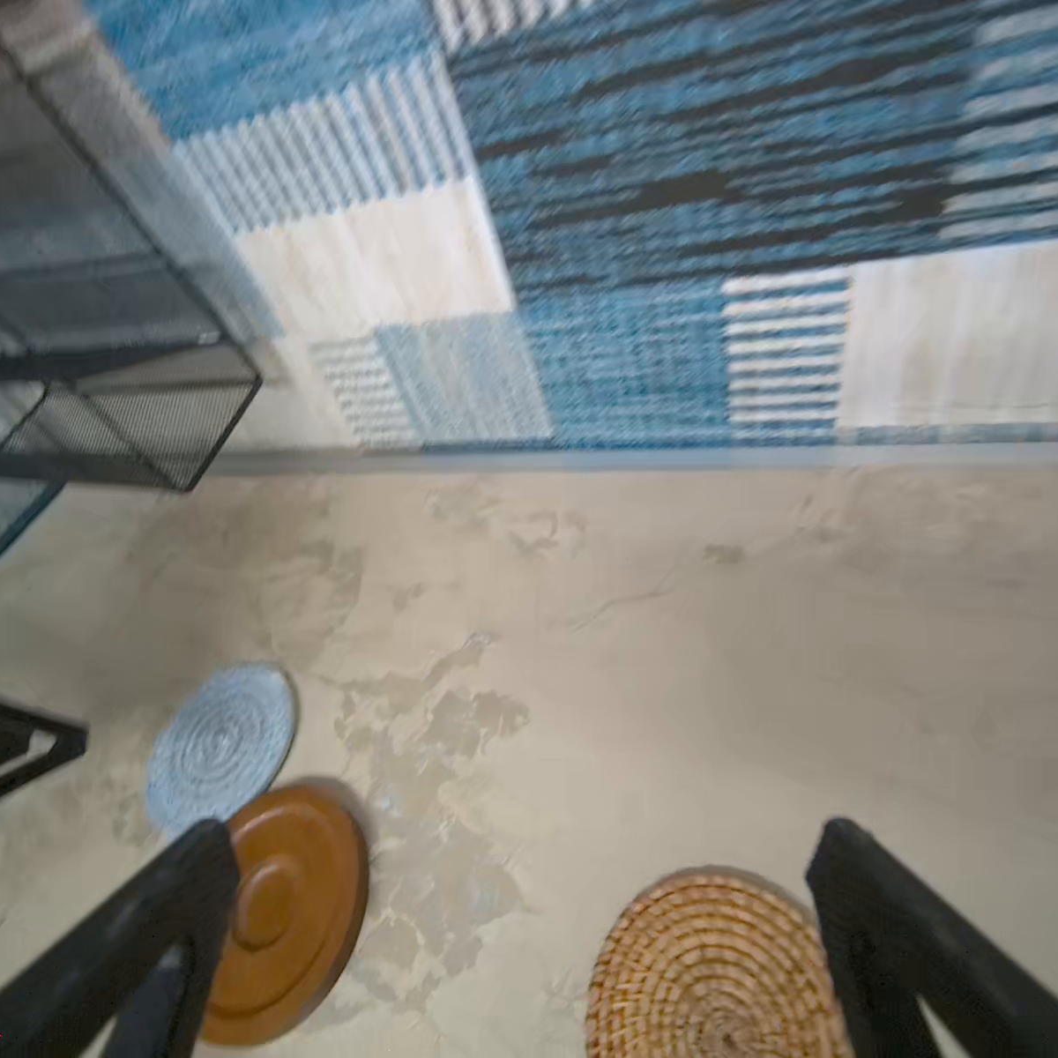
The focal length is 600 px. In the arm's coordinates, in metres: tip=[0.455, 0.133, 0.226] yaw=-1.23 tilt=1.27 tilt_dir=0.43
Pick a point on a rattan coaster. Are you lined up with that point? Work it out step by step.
Rattan coaster: pixel (712, 982)
Going straight down, the gripper lands at: (666, 1038)
Gap right in the picture ≈ 0.021 m
Gap up in the picture ≈ 0.016 m
Picture right, in the arm's axes = (cos(yaw), sin(yaw)) = (cos(-1.23), sin(-1.23)) = (0.334, -0.942)
Picture up, in the arm's axes = (-sin(yaw), cos(yaw)) = (0.942, 0.334)
Move = gap right × picture right + gap up × picture up = 0.021 × (0.334, -0.942) + 0.016 × (0.942, 0.334) = (0.022, -0.014) m
New position = tip + move = (0.455, 0.133) + (0.022, -0.014) = (0.477, 0.119) m
Length of the move = √(0.022² + (-0.014)²) = 0.026 m
Lined up (within 0.02 m)? 0.026 ≥ 0.02, so no
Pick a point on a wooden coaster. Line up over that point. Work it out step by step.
Wooden coaster: pixel (301, 850)
Going straight down, the gripper lands at: (666, 1038)
Gap right in the picture ≈ -0.179 m
Gap up in the picture ≈ 0.081 m
Picture right, in the arm's axes = (cos(yaw), sin(yaw)) = (cos(-1.23), sin(-1.23)) = (0.334, -0.942)
Picture up, in the arm's axes = (-sin(yaw), cos(yaw)) = (0.942, 0.334)
Move = gap right × picture right + gap up × picture up = -0.179 × (0.334, -0.942) + 0.081 × (0.942, 0.334) = (0.017, 0.196) m
New position = tip + move = (0.455, 0.133) + (0.017, 0.196) = (0.472, 0.329) m
Length of the move = √(0.017² + 0.196²) = 0.197 m
Lined up before moving (within 0.02 m)? 0.197 ≥ 0.02, so no
